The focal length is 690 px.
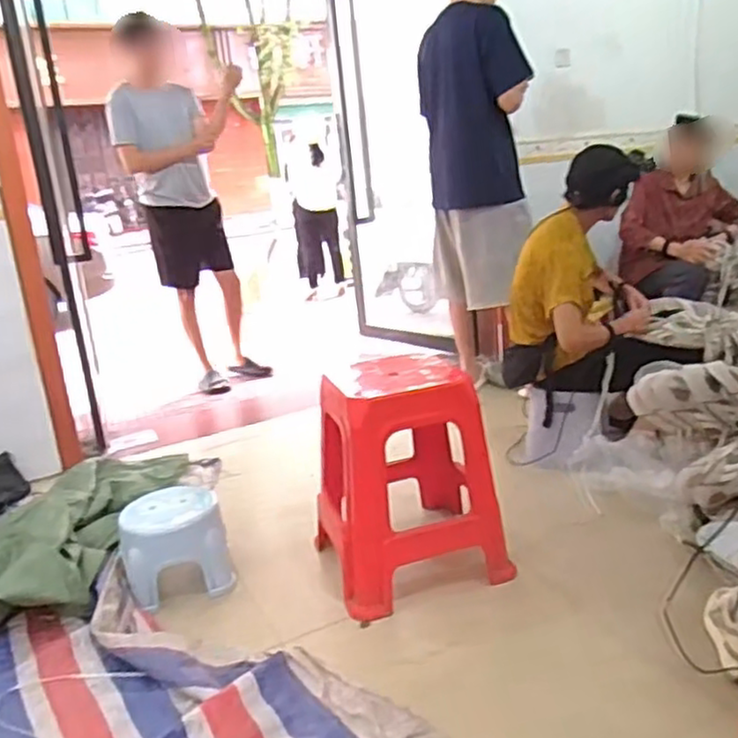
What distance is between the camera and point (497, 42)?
2462mm

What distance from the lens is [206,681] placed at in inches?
56.27

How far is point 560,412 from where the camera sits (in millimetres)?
2126

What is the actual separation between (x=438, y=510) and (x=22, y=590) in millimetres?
1087

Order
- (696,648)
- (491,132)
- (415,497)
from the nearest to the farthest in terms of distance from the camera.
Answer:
(696,648) < (415,497) < (491,132)

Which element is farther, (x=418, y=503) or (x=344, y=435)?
(x=418, y=503)

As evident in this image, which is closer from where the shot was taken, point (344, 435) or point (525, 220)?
point (344, 435)

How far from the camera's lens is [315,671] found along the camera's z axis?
55.30 inches

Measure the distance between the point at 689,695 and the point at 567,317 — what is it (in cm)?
103.4

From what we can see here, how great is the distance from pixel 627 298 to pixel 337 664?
56.01 inches

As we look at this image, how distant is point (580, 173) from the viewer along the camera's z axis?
2.043 meters

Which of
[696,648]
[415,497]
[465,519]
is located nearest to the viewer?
[696,648]

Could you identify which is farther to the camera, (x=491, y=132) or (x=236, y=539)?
(x=491, y=132)

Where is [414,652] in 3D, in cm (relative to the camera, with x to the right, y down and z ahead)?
(9.5, 58.7, 144.0)

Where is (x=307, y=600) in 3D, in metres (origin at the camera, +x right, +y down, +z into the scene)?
(-0.148, 0.558, 1.667)

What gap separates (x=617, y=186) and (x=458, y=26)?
3.424 ft

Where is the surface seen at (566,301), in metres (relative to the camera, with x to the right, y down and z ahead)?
(0.562, -0.193, 1.958)

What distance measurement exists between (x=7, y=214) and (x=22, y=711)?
5.309ft

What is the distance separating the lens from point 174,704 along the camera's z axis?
136.6cm

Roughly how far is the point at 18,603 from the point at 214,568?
44.2cm

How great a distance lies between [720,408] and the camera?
1548 millimetres

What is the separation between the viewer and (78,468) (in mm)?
2425

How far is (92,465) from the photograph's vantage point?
96.28 inches
